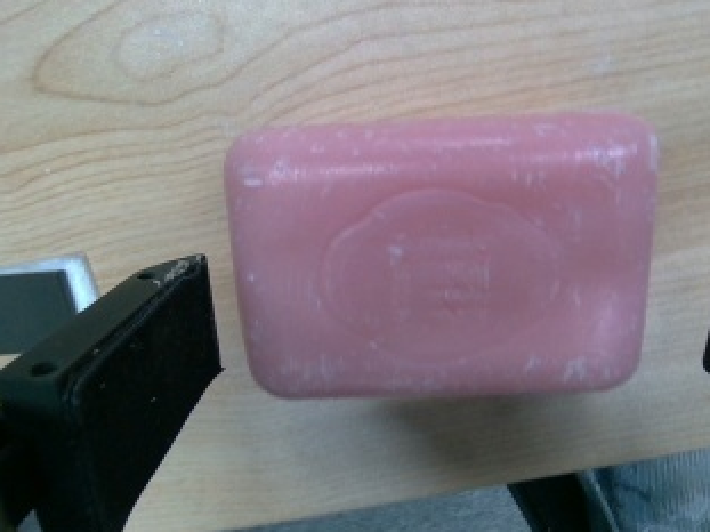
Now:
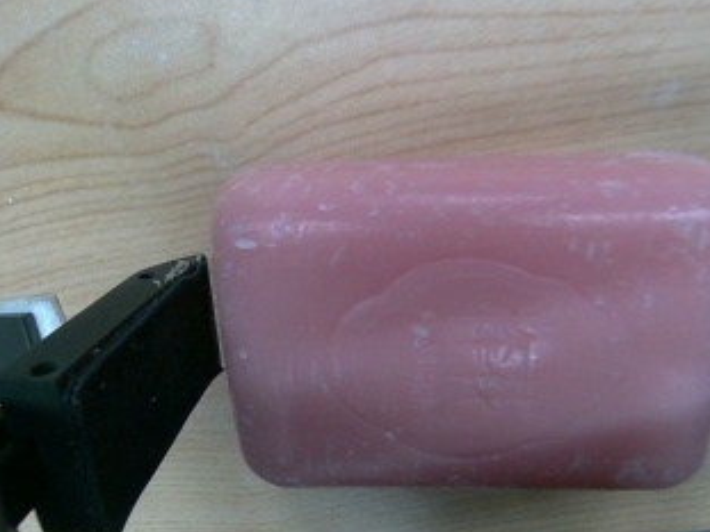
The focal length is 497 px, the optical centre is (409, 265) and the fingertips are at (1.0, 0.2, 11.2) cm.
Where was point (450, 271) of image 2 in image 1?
[420, 203]
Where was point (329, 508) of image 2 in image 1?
[328, 444]
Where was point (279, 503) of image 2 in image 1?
[282, 442]
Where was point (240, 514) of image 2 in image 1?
[247, 454]
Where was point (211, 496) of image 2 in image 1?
[220, 437]
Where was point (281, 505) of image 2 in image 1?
[284, 444]
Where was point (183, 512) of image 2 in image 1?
[196, 453]
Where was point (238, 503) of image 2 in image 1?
[245, 443]
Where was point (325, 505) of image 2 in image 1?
[324, 442]
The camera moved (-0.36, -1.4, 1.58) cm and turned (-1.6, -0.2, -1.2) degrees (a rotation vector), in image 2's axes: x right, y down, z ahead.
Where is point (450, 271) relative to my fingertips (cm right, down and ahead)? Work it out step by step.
Same point in image 1: (420, 203)
Lens distortion: small
With the camera's turn undone = (420, 203) rotated by (1.6, 0.2, 1.2) degrees = (423, 189)
Disparity in y = 189 − 271 = -82 px
Pixels from centre = 189 − 265 = -76 px
Depth = (focal length × move down − pixels from centre × move ahead) ÷ disparity = (497 × (-1.4) − (-76) × 1.58) ÷ (-82) = (-695.8 − (-120.08)) ÷ (-82) = -575.72 ÷ (-82) = 7.0 cm
Right of the camera = (x − centre x) × depth ÷ focal length = (450 − 409) × 7.0 ÷ 497 = 0.6 cm
Down from the camera = (y − centre y) × depth ÷ focal length = (271 − 265) × 7.0 ÷ 497 = 0.1 cm
Offset = (right, down, depth) − fingertips = (0.6, 0.1, 7.0) − (1.0, 0.2, 11.2) = (-0.4, -0.1, -4.2) cm
Between the fingers? maybe
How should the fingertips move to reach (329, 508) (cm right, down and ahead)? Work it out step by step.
Same point in image 1: (328, 444)
Lens distortion: small
With the camera's turn undone = (328, 444) rotated by (1.6, 0.2, 1.2) degrees = (327, 427)
Disparity in y = 427 − 508 = -81 px
Pixels from centre = 427 − 265 = 162 px
Depth = (focal length × move down − pixels from centre × move ahead) ÷ disparity = (497 × (-1.4) − 162 × 1.58) ÷ (-81) = (-695.8 − 255.96) ÷ (-81) = -951.76 ÷ (-81) = 11.8 cm
Right of the camera = (x − centre x) × depth ÷ focal length = (329 − 409) × 11.8 ÷ 497 = -1.9 cm
Down from the camera = (y − centre y) × depth ÷ focal length = (508 − 265) × 11.8 ÷ 497 = 5.8 cm
Offset = (right, down, depth) − fingertips = (-1.9, 5.8, 11.8) − (1.0, 0.2, 11.2) = (-2.9, 5.6, 0.6) cm
Between the fingers? no
